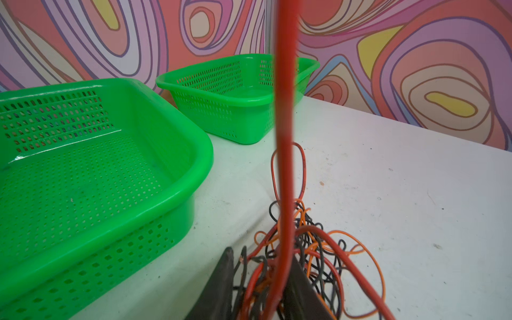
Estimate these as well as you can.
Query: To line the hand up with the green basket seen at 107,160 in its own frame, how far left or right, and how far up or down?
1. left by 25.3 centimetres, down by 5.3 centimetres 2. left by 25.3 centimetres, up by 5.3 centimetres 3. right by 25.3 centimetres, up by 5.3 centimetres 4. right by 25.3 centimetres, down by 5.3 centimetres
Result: 1
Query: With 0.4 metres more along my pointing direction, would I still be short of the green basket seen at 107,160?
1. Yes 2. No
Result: 2
